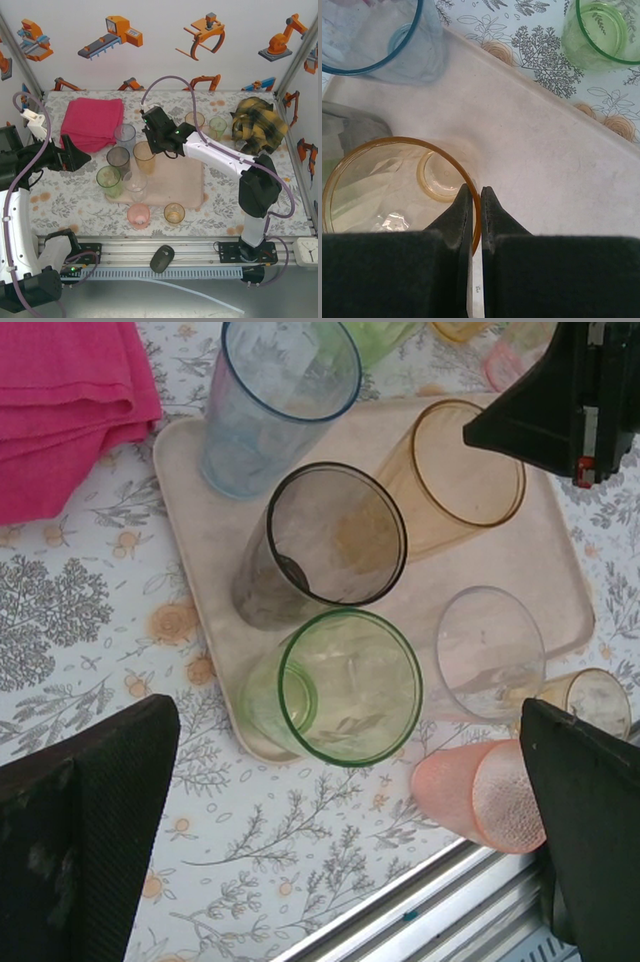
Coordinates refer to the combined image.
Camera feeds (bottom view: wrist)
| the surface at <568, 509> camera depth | 57.3 cm |
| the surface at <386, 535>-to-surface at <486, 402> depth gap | 22.0 cm |
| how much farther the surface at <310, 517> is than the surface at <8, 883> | 28.9 cm |
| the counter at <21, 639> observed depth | 36.6 cm |
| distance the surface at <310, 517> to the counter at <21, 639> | 20.3 cm |
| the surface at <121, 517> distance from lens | 40.2 cm |
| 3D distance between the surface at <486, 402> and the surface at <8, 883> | 58.6 cm |
